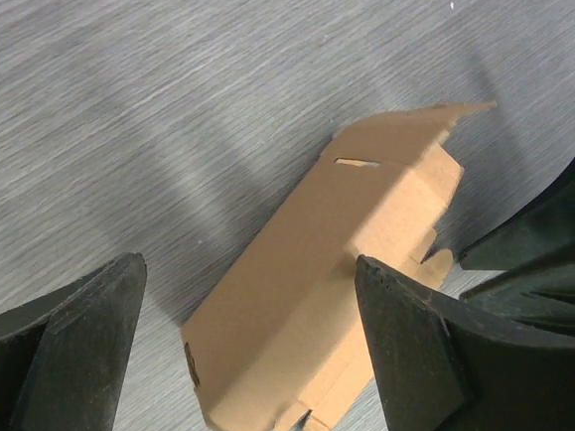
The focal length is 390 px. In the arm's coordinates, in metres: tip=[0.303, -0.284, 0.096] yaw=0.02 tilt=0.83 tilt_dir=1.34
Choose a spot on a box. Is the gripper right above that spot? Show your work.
Box: pixel (275, 349)
Where the gripper would land: (214, 236)
Offset right in the picture ≈ 0.009 m
Offset up in the picture ≈ -0.033 m
Picture right, in the arm's axes = (cos(yaw), sin(yaw)) = (cos(0.02), sin(0.02)) = (1.000, 0.020)
Picture up, in the arm's axes = (-sin(yaw), cos(yaw)) = (-0.020, 1.000)
Move = offset right · picture right + offset up · picture up = 0.009 · (1.000, 0.020) + (-0.033) · (-0.020, 1.000) = (0.010, -0.033) m
New position = tip + move = (0.303, -0.284) + (0.010, -0.033) = (0.313, -0.317) m
Length of the move = √(0.010² + (-0.033)²) = 0.034 m
Lined up (within 0.02 m)? 0.034 ≥ 0.02, so no
